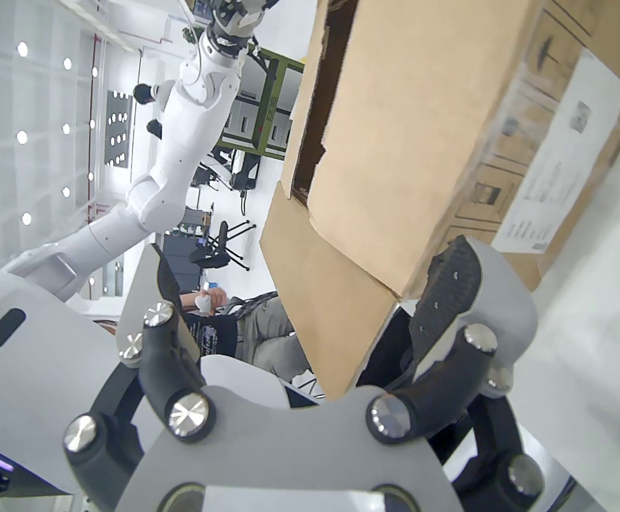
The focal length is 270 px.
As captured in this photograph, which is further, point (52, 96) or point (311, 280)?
point (52, 96)

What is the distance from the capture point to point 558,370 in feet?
0.752

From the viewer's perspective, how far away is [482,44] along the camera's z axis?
0.121 metres

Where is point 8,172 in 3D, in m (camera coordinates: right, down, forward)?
(-4.929, -1.319, 3.799)

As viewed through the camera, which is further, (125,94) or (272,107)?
(125,94)

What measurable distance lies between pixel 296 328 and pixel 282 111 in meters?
1.988

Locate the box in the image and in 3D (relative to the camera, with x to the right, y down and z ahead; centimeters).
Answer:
(429, 85), at (7.0, -10.0, 14.7)

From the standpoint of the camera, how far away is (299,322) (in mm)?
299

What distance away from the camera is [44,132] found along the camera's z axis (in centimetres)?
442.8

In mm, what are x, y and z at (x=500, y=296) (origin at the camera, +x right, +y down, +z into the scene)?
(54, 12, 77)

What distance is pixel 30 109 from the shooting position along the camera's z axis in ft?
13.127

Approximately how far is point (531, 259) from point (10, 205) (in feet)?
21.067

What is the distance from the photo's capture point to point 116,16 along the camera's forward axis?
4933 mm

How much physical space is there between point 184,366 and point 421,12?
220 mm

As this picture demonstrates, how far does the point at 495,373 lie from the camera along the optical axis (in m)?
0.075

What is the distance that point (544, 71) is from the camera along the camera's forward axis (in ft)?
0.401

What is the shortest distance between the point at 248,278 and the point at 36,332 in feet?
9.796
